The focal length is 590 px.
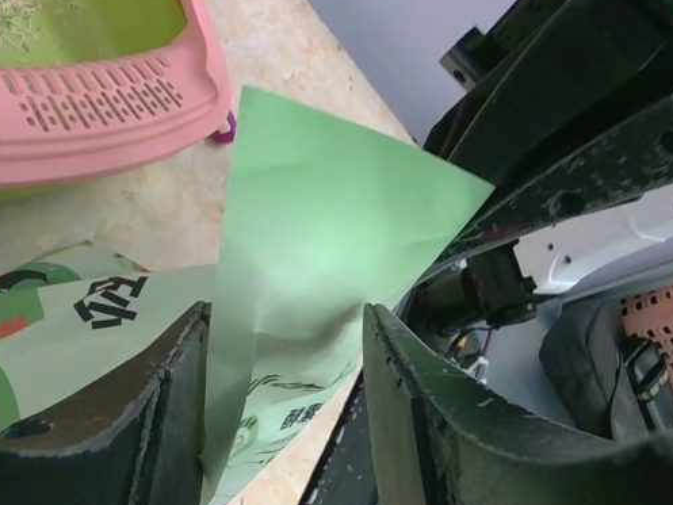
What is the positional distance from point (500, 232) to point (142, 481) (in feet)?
0.445

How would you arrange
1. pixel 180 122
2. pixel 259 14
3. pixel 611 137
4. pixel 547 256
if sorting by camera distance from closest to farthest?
pixel 611 137 < pixel 180 122 < pixel 547 256 < pixel 259 14

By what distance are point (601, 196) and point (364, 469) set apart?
0.422 metres

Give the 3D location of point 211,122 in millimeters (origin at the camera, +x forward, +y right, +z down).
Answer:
(424, -92, -96)

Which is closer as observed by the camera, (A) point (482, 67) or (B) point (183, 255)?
(A) point (482, 67)

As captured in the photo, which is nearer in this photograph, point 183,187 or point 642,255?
point 183,187

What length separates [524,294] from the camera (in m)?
0.578

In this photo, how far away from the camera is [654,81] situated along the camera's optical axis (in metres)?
0.146

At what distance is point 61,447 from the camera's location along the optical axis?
61mm

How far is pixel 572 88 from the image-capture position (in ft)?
0.491

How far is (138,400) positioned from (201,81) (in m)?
0.371

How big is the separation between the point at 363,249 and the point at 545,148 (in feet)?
0.207

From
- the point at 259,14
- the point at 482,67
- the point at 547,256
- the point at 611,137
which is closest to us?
the point at 611,137

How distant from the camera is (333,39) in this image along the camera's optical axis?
2.592 ft

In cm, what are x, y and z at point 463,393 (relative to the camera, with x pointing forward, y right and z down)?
(9.1, 1.9, 2.1)

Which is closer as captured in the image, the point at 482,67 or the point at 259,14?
the point at 482,67

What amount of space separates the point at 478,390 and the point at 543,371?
0.812m

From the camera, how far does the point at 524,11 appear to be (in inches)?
6.46

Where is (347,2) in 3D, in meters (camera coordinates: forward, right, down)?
(0.833, 0.014, -0.359)

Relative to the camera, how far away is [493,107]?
16.4 cm

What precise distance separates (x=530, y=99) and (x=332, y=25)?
2.501 ft

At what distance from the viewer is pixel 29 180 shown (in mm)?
301

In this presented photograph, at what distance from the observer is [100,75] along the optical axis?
0.361 meters
